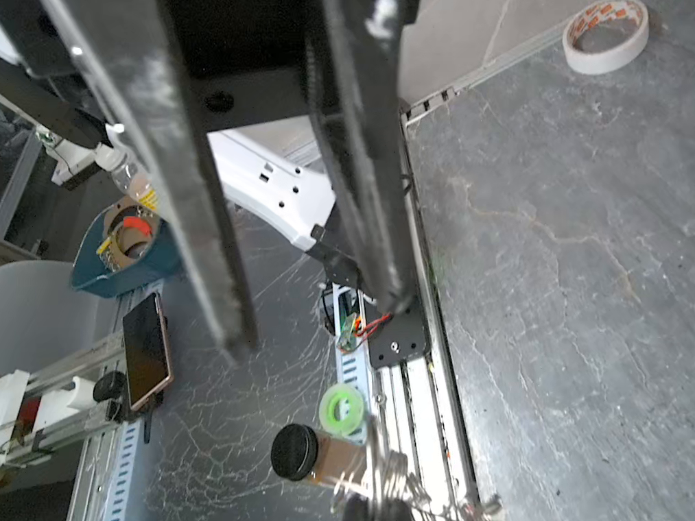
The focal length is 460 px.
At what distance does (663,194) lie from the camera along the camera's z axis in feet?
1.387

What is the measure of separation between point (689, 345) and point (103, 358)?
0.800 meters

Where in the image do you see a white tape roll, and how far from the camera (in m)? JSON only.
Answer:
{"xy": [606, 35], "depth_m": 0.531}

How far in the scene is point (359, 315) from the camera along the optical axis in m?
0.550

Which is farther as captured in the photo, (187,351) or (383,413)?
(187,351)

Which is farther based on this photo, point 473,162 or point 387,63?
point 473,162

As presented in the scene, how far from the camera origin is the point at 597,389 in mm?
386

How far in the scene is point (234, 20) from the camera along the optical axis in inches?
4.65

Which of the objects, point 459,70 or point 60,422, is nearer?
point 459,70

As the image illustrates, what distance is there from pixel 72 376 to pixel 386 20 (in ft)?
2.901

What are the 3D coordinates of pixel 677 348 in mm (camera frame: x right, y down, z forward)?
(275, 69, 365)

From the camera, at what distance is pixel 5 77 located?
364 mm

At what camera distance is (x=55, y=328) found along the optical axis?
3.430 ft

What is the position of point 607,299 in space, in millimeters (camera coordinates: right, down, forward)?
(242, 34, 411)

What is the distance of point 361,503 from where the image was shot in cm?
9.1

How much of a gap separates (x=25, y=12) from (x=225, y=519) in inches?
21.30

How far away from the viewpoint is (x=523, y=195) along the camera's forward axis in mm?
508

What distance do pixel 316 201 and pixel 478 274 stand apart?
19.3cm
